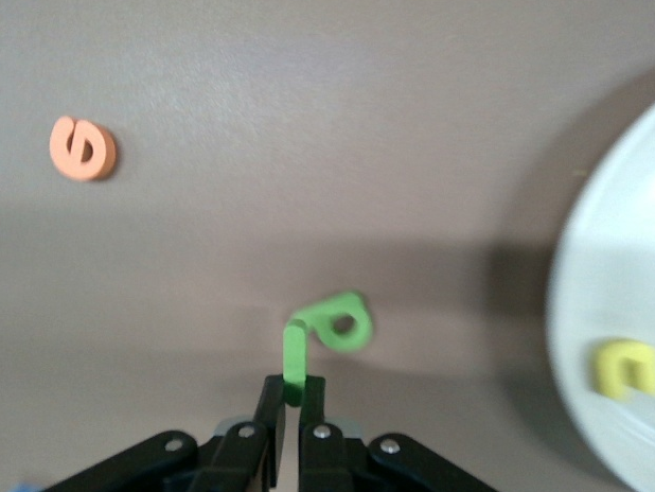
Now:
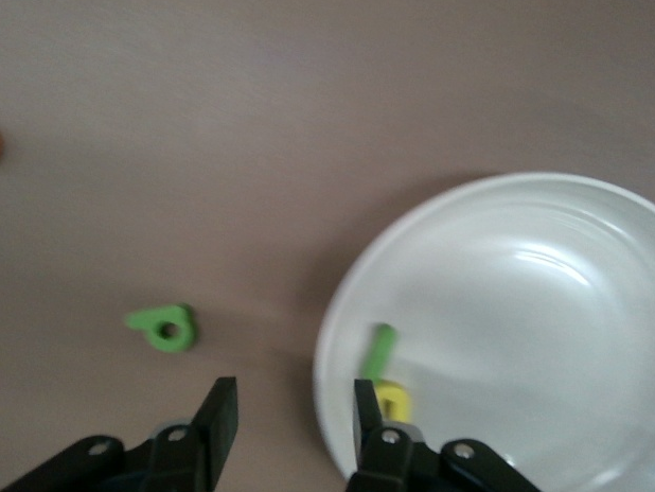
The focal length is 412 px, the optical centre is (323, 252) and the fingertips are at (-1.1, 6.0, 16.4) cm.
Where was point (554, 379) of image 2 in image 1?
out of view
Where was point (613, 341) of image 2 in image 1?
out of view
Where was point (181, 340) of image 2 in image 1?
[360, 334]
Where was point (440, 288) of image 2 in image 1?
out of view
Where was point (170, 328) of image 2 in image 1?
[345, 322]
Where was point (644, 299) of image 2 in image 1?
out of view
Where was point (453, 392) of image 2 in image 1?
out of view
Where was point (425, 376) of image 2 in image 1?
out of view
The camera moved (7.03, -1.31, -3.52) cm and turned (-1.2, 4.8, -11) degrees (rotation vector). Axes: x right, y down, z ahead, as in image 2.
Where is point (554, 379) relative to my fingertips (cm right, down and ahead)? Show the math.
In image 1: out of view, so can't triangulate
Estimated depth ≈ 21.6 cm
Right of the camera ≈ 12.3 cm
Down from the camera ≈ 6.7 cm
From the fingertips = (right, down, depth) - fingertips = (12.3, 6.7, 21.6) - (-1.1, 6.0, 16.4) = (13.4, 0.7, 5.2) cm
Between the fingers? no
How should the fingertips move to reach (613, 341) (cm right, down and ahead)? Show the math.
In image 1: out of view, so can't triangulate
Estimated depth ≈ 21.1 cm
Right of the camera ≈ 15.0 cm
Down from the camera ≈ 4.6 cm
From the fingertips = (right, down, depth) - fingertips = (15.0, 4.6, 21.1) - (-1.1, 6.0, 16.4) = (16.1, -1.4, 4.7) cm
Between the fingers? no
